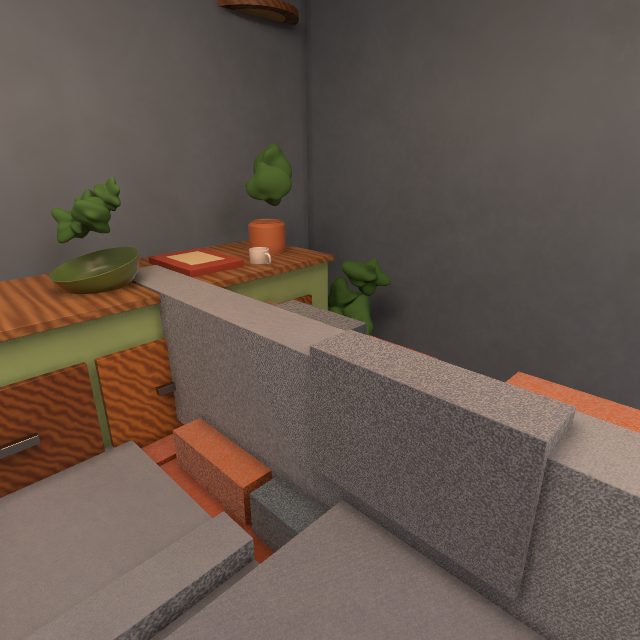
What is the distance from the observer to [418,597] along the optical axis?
86.9 cm

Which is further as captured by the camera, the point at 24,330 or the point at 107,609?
the point at 24,330

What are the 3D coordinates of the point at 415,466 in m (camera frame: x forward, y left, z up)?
(0.883, -0.189, -0.290)

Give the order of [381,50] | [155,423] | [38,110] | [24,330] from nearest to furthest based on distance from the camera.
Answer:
[24,330] → [155,423] → [38,110] → [381,50]

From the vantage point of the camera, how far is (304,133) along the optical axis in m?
2.871

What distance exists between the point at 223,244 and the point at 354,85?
1.181 m

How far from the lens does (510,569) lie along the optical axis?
785 mm

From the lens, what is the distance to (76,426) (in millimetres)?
1459

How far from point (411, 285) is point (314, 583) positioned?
194.4 centimetres

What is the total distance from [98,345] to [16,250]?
816 mm

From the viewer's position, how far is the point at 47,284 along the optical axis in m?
1.686

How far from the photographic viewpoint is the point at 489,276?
89.12 inches

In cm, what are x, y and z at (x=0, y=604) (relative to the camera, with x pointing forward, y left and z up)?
(103.0, 73.8, -65.7)

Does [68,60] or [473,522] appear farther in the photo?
[68,60]

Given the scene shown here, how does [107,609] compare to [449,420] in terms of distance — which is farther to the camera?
[107,609]

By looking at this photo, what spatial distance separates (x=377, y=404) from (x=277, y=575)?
40.8cm

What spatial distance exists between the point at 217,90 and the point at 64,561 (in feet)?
7.292

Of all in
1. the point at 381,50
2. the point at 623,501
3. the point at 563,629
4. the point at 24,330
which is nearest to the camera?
the point at 623,501

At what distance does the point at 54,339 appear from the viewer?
136.7 centimetres

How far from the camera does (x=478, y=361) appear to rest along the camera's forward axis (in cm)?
243.1

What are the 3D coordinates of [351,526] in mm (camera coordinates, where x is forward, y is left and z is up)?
(1035, -73, -479)

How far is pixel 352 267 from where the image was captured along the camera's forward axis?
2.365 metres

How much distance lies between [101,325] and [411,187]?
1.737 metres
